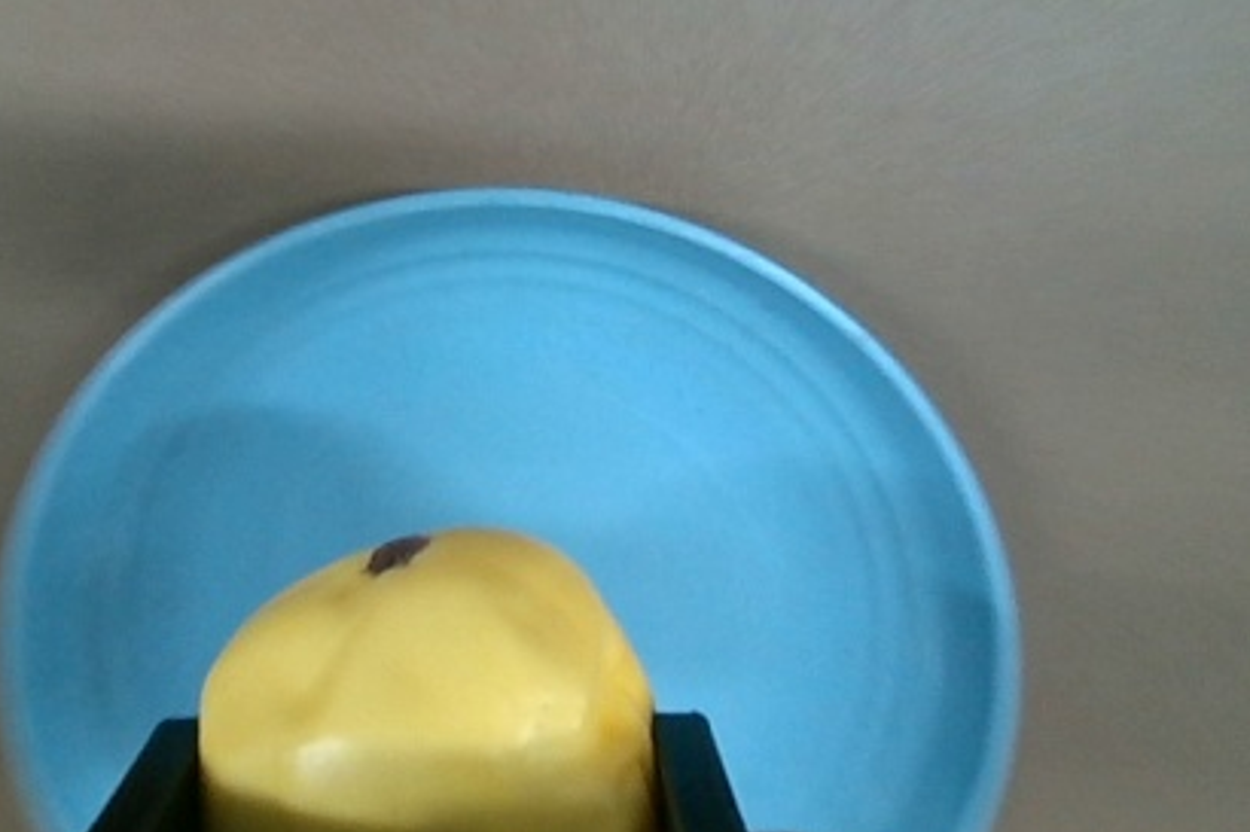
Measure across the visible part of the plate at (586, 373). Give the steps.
Actual size ≈ 18.5 cm
Edge pixels: (26, 488), (1007, 578)
Apparent size = √((1007 - 26)² + (578 - 488)²) = 985 px
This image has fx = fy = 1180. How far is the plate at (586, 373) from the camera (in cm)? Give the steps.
Distance = focal length × actual size / apparent size = 1180 × 18.5 / 985 = 22.2 cm
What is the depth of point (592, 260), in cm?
21.9
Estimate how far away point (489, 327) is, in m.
0.23
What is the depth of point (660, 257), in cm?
21.7
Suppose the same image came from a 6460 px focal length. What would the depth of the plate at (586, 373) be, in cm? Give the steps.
Distance = focal length × actual size / apparent size = 6460 × 18.5 / 985 = 121.3 cm
